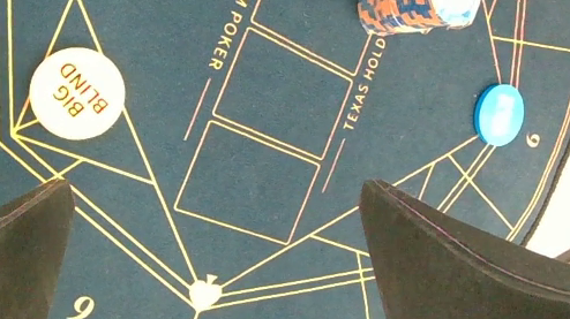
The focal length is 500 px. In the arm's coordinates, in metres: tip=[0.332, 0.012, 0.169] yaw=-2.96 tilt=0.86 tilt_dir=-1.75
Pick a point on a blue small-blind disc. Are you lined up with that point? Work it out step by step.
Blue small-blind disc: pixel (500, 99)
Going straight down, the gripper lands at: (123, 134)
Offset right in the image ≈ 0.300 m
Offset up in the image ≈ 0.018 m
Image right, in the arm's axes = (cos(yaw), sin(yaw)) = (cos(-2.96), sin(-2.96)) = (-0.984, -0.181)
Image up, in the arm's axes = (-sin(yaw), cos(yaw)) = (0.181, -0.984)
Move = offset right × image right + offset up × image up = 0.300 × (-0.984, -0.181) + 0.018 × (0.181, -0.984) = (-0.292, -0.072) m
New position = tip + move = (0.332, 0.012) + (-0.292, -0.072) = (0.040, -0.060) m
Distance to move = √((-0.292)² + (-0.072)²) = 0.301 m
Lined up (within 0.02 m)? 0.301 ≥ 0.02, so no
